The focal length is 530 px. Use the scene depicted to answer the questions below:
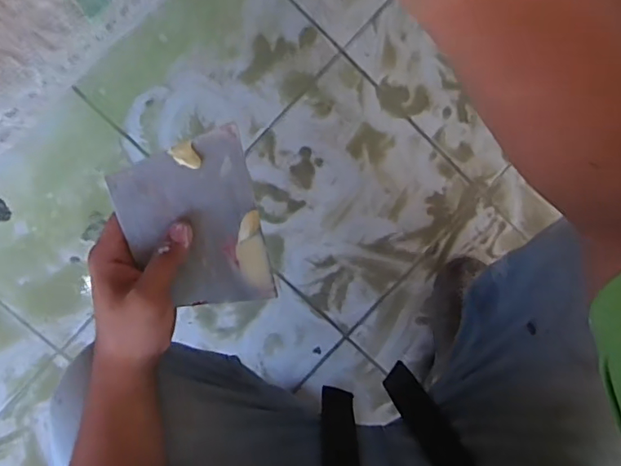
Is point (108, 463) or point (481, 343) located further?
point (481, 343)

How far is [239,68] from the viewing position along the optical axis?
75.7 centimetres

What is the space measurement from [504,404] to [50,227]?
64.9 centimetres

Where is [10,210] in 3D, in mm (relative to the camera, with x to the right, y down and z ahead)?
(-426, -32, 756)

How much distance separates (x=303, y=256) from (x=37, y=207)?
0.39 metres

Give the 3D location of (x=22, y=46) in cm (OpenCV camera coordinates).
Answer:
(-17.7, -11.5, 32.9)

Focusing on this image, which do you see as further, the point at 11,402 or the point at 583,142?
the point at 11,402

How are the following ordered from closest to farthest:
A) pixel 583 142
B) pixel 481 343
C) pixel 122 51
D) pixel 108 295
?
pixel 583 142 → pixel 108 295 → pixel 481 343 → pixel 122 51

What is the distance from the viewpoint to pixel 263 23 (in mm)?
752

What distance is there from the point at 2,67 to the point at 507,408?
0.44 metres

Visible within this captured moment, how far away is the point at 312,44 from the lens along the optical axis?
766 millimetres

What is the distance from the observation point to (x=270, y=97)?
0.77 metres

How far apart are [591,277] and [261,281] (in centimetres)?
24.0

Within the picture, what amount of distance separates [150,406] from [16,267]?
46.8cm

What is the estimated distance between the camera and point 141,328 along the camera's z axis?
37.9 centimetres

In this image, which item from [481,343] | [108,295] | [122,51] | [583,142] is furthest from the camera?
[122,51]

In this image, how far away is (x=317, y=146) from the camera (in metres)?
0.78

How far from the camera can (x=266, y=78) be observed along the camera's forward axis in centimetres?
76.6

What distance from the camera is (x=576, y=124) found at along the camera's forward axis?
0.23m

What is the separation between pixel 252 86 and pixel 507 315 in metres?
0.49

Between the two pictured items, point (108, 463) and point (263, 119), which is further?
point (263, 119)

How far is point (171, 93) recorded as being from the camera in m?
0.76

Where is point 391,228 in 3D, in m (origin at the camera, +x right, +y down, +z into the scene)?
(0.123, -0.006, 0.811)
